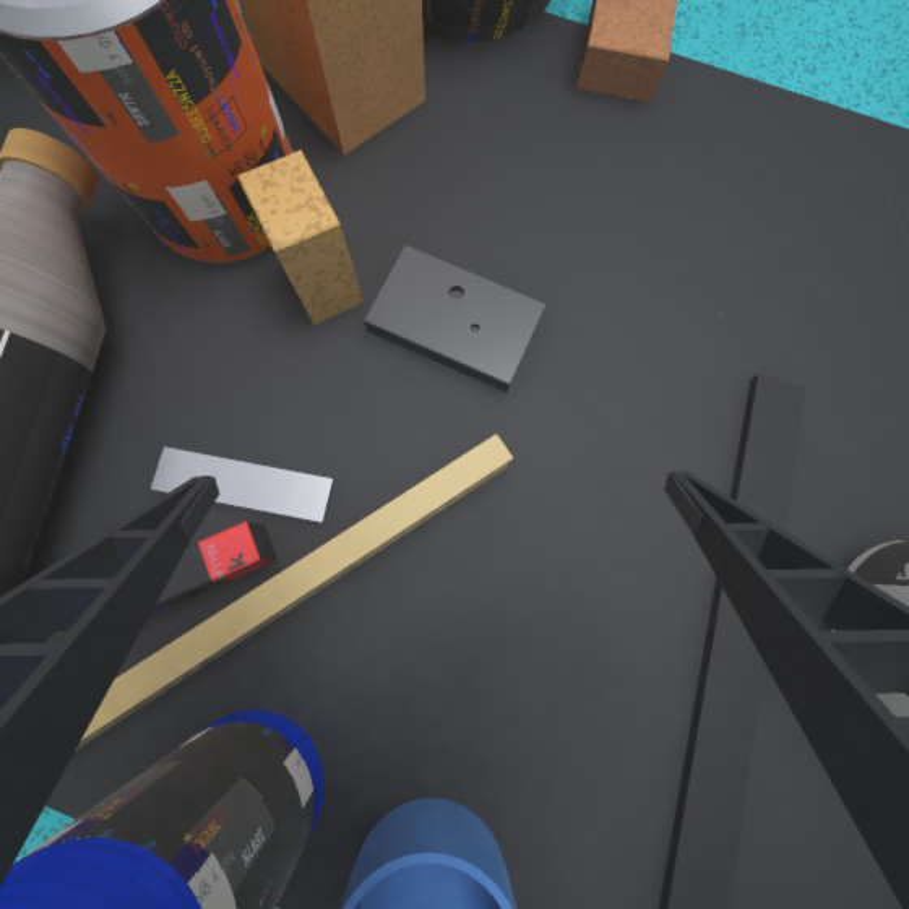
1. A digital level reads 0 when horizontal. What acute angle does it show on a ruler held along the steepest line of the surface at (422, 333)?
about 1 degree
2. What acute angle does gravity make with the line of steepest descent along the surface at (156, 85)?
about 0 degrees
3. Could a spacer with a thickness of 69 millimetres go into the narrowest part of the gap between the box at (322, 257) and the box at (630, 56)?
yes
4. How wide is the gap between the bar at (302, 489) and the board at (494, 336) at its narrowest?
about 68 millimetres
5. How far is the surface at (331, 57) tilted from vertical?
about 0 degrees
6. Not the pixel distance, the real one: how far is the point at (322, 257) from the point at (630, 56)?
about 183 millimetres
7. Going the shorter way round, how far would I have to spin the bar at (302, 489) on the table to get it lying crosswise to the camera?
about 11 degrees
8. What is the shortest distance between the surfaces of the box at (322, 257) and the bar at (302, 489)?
about 68 millimetres
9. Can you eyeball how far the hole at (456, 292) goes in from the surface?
about 4 millimetres
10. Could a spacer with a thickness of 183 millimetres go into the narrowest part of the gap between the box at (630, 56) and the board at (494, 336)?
no
